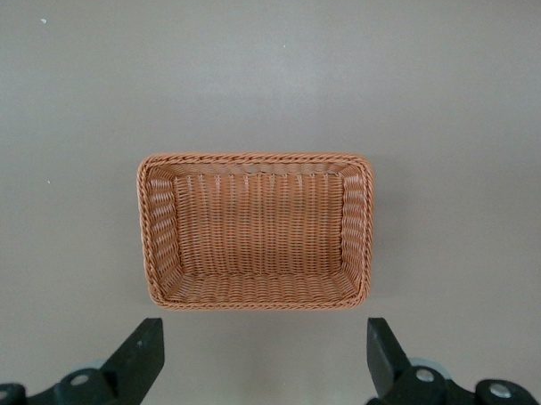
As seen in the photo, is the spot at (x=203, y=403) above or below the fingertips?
below

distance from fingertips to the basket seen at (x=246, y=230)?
approx 40.9 centimeters

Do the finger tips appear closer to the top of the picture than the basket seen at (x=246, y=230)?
no

